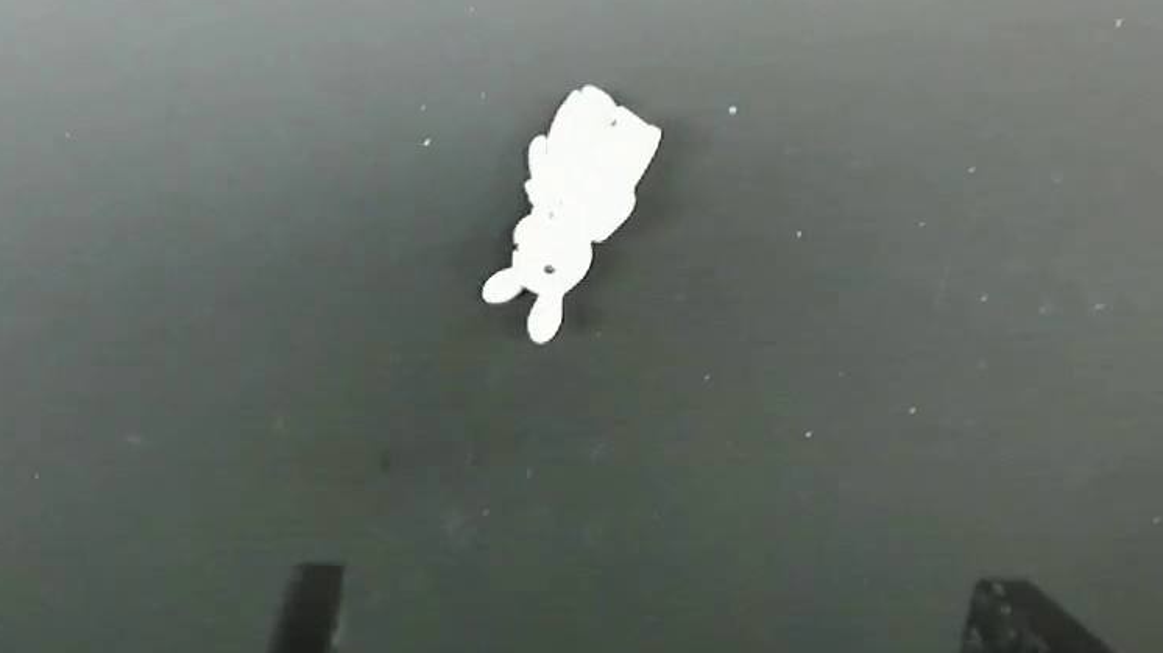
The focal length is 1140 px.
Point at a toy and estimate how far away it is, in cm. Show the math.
Location: (590, 175)
Edge pixels: (503, 302), (624, 108)
Size in pixels = √((624 - 503)² + (302 - 108)²) = 229 px
True size ≈ 9.3 cm
Depth = focal length × true size / size in pixels = 1140 × 9.3 / 229 = 46.3 cm
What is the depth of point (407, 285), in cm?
49.1
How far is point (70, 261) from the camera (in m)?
0.49
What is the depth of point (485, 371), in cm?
50.9
